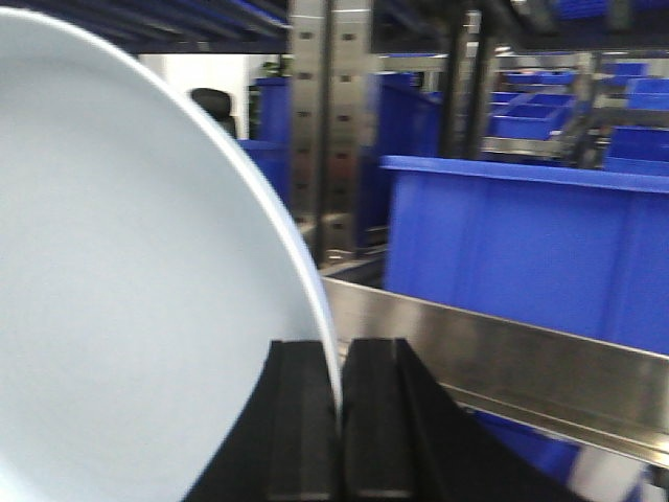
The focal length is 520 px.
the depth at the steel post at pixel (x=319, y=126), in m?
The depth is 0.685 m.
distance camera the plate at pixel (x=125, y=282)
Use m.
It's about 0.147 m away.
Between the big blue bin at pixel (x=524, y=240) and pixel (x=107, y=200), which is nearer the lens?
Pixel (x=107, y=200), I think.
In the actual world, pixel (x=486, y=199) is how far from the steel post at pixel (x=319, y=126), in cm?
They're about 26.4 cm apart.
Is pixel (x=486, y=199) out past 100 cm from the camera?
No
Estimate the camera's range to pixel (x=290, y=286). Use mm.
It's about 124 mm away.
